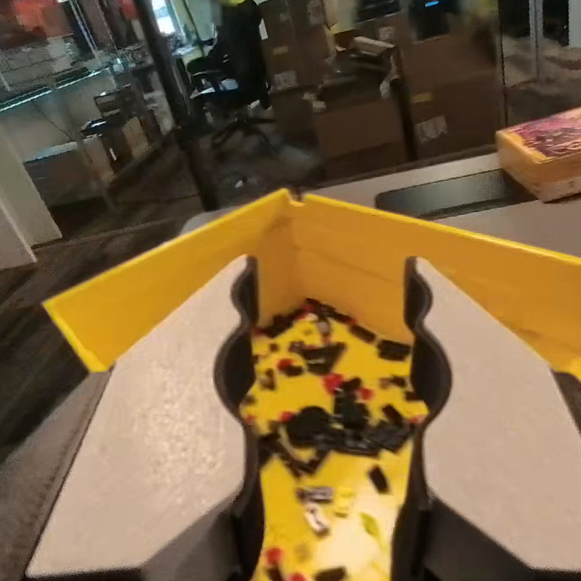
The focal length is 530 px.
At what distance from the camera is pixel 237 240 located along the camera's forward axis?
0.431 meters

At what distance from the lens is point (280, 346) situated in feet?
1.401

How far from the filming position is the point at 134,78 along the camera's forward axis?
199.17 inches

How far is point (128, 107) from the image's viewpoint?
4.416m

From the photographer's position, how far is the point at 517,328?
286mm

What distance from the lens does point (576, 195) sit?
530 mm

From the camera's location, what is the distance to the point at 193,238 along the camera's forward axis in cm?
41.1

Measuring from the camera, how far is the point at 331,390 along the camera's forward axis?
0.361m
